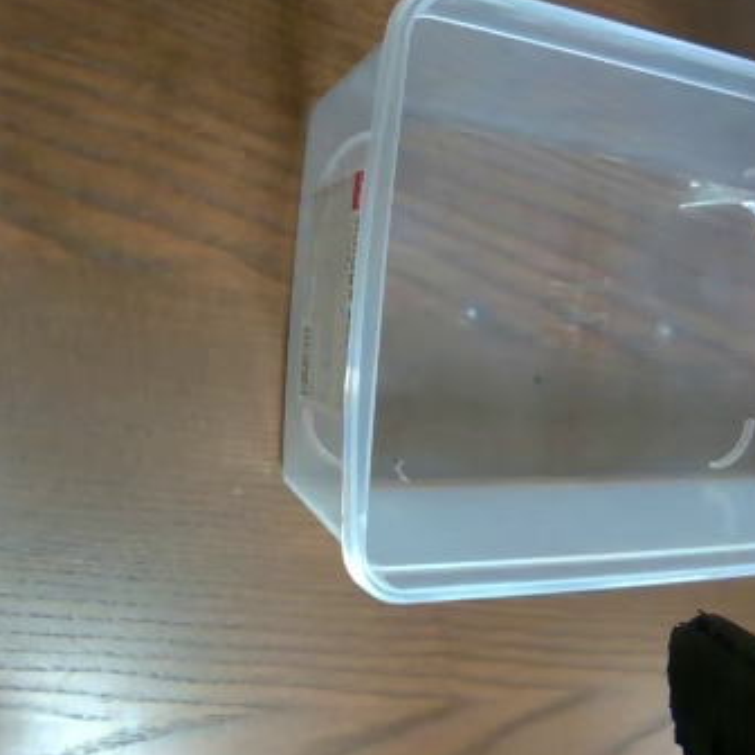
Report the distance the container at (655,284) lies ahead of the fingertips along the gripper's heading.
1: 20.8 centimeters 2: 29.2 centimeters
Answer: 2: 29.2 centimeters
Does the container at (655,284) lie on the left-hand or right-hand side of the gripper?
1: left 2: right
Answer: 2: right
